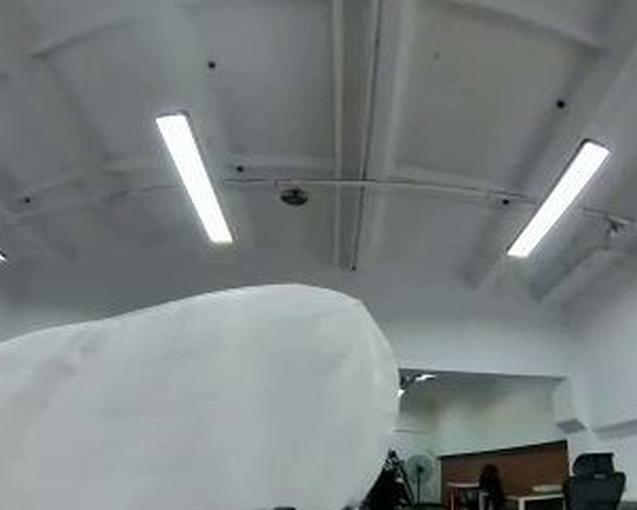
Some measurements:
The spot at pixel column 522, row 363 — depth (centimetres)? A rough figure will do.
309 centimetres

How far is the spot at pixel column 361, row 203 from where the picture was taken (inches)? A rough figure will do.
121 inches

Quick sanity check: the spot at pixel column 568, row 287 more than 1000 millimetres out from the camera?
yes

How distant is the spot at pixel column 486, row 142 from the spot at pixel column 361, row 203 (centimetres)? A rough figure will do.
119 centimetres

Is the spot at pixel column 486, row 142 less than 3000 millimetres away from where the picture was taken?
yes

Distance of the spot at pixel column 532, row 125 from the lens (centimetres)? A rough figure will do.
227 centimetres

